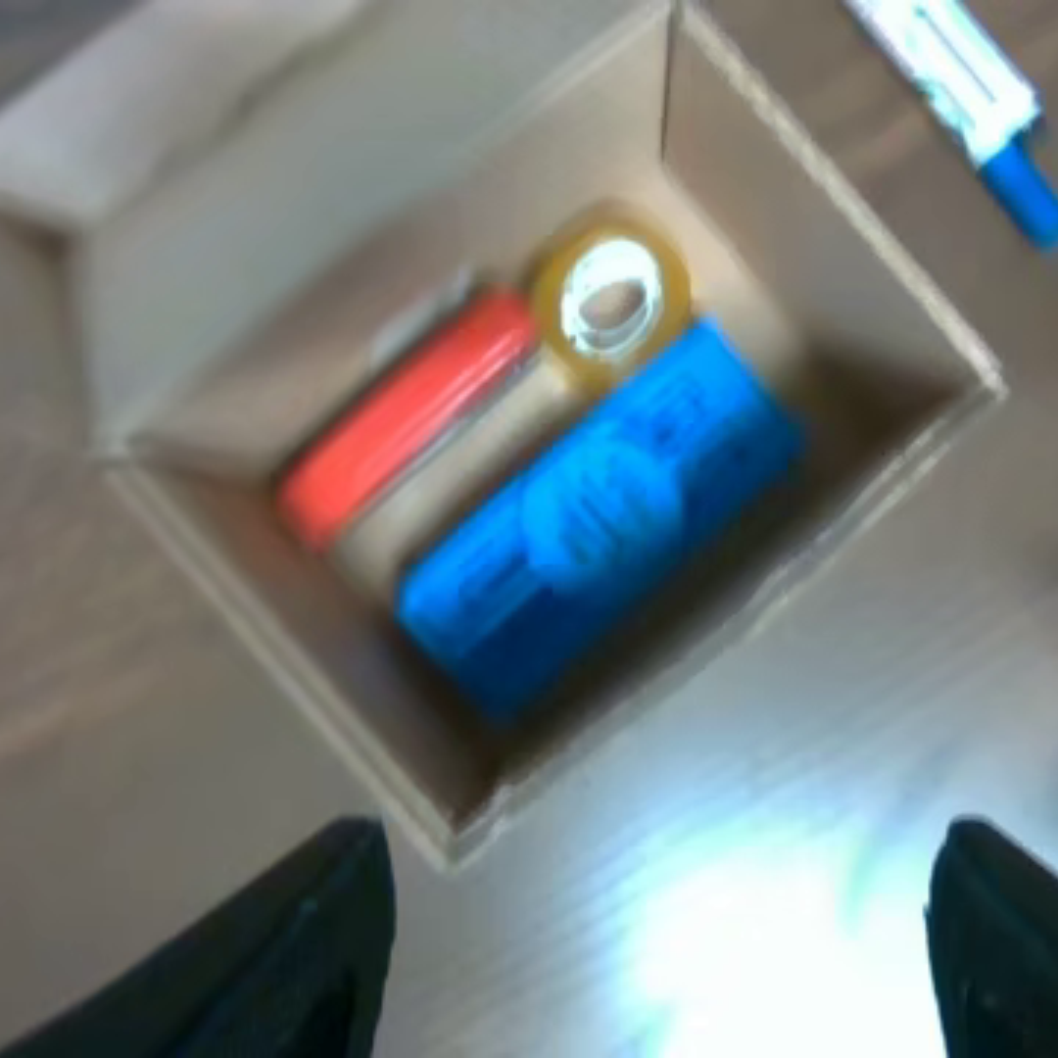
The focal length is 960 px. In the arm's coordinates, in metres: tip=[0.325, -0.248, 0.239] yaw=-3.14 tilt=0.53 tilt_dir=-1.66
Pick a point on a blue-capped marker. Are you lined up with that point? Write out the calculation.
Blue-capped marker: at (983, 98)
Spot straight below the gripper: (618, 702)
Offset right in the image ≈ 0.128 m
Offset up in the image ≈ 0.206 m
Image right, in the arm's axes = (cos(yaw), sin(yaw)) = (cos(-3.14), sin(-3.14)) = (-1.000, -0.002)
Image up, in the arm's axes = (-sin(yaw), cos(yaw)) = (0.002, -1.000)
Move = offset right * image right + offset up * image up = 0.128 * (-1.000, -0.002) + 0.206 * (0.002, -1.000) = (-0.128, -0.206) m
New position = tip + move = (0.325, -0.248) + (-0.128, -0.206) = (0.197, -0.454) m
Distance to move = sqrt((-0.128)^2 + (-0.206)^2) = 0.243 m
Lined up (within 0.02 m)? 0.243 >= 0.02, so no
